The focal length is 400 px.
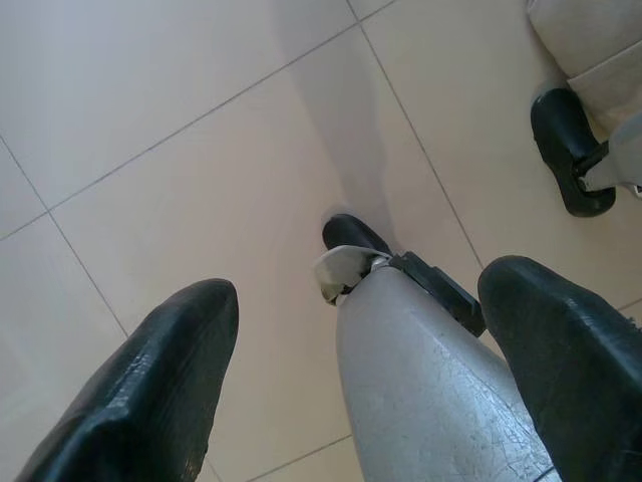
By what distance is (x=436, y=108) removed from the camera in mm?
601

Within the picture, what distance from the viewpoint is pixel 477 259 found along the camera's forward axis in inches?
24.76

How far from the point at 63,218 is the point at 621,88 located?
2.810ft

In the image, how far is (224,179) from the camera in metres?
0.64

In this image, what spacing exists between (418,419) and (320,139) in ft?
1.76

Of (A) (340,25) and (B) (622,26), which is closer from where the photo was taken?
(B) (622,26)

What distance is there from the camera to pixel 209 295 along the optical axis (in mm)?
87

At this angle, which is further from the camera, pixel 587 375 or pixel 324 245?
pixel 324 245

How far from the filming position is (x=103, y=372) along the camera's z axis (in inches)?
2.49

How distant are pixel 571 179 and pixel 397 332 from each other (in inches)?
21.31

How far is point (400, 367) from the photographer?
0.15 metres

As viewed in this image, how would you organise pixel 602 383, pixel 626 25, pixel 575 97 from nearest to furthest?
pixel 602 383, pixel 626 25, pixel 575 97

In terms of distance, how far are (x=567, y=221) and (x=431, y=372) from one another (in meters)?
0.60

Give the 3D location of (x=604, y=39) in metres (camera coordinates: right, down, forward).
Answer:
(0.339, -0.245, 0.475)

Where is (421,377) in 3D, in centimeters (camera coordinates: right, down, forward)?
(3.5, 4.6, 13.9)

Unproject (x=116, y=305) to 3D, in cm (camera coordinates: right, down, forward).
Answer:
(-35.6, 10.7, 69.9)

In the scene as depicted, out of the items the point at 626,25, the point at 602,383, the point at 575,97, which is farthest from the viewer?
the point at 575,97

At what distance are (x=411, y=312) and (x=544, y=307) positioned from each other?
10.7 centimetres

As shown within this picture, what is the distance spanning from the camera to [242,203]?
0.65 m

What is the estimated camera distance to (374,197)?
2.049ft

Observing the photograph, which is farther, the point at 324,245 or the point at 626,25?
the point at 324,245

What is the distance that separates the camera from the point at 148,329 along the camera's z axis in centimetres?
7.1

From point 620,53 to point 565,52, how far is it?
3.07 inches
